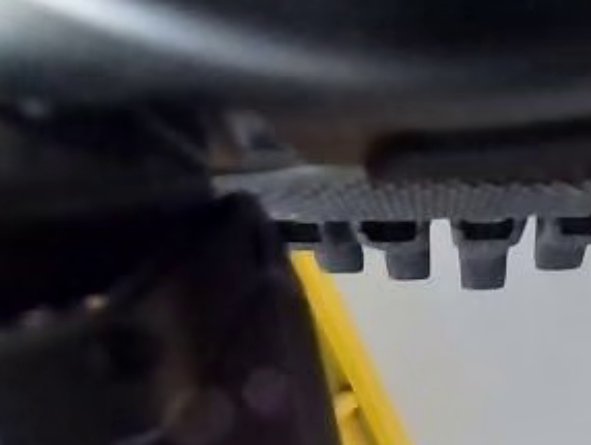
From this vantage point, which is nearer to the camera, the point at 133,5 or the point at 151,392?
the point at 151,392

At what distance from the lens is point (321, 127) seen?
2.54 inches

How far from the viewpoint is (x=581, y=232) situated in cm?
11.0

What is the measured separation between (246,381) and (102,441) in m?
0.01

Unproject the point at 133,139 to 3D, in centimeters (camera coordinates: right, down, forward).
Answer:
(-1.6, -0.8, 7.0)

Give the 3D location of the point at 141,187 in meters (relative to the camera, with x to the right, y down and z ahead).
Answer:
(-0.016, -0.003, 0.070)

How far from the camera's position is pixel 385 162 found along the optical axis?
6.5cm

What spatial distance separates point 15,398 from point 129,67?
3.2 centimetres

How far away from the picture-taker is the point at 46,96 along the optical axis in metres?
0.07

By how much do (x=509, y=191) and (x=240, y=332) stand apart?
3.3cm

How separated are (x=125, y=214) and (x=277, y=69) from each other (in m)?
0.02

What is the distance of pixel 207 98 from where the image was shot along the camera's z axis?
6.5 centimetres

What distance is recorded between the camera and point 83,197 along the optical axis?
0.231 ft

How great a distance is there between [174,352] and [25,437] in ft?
0.04

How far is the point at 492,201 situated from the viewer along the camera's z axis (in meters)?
0.07

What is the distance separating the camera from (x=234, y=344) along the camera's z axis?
2.06 inches

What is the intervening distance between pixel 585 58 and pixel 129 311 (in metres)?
0.04

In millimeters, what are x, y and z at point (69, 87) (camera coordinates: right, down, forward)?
(-21, -12, 67)

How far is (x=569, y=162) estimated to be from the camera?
61 mm
